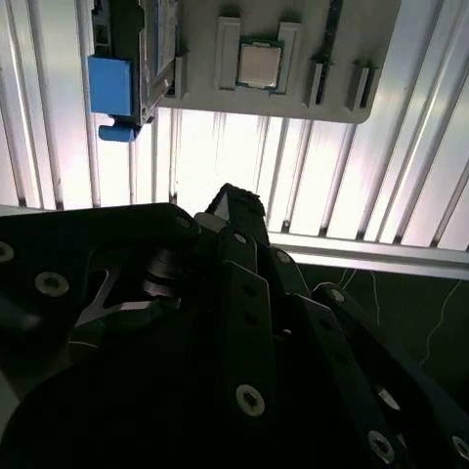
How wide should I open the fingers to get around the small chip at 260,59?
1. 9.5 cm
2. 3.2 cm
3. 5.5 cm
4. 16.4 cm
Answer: 2
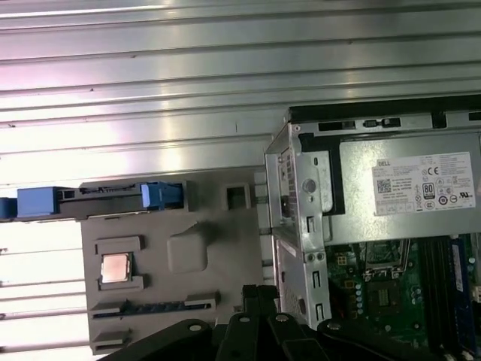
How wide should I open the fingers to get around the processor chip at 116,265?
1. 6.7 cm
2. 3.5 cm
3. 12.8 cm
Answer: 2
